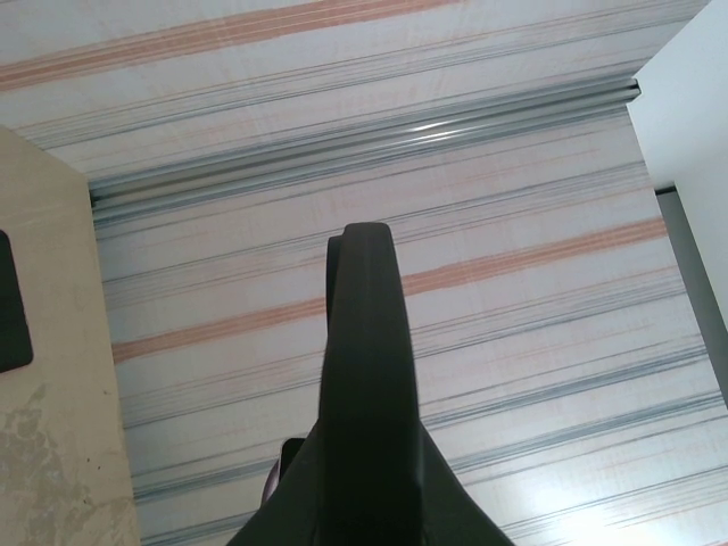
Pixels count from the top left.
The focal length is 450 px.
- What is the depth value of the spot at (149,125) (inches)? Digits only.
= 23.4
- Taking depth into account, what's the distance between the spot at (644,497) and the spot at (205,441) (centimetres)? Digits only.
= 71.1
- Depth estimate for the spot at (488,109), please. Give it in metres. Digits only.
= 0.757
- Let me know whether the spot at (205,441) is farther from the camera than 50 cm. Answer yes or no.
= Yes
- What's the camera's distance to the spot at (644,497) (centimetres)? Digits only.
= 70.8
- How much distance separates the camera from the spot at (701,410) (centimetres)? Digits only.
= 73.0
